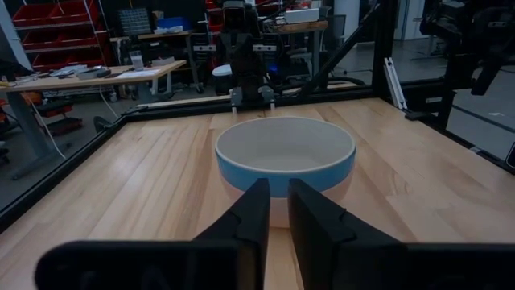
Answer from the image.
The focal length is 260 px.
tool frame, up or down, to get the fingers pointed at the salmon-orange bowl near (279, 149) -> down
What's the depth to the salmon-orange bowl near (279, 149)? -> 15.6 inches
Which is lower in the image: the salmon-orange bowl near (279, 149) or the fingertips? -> the fingertips
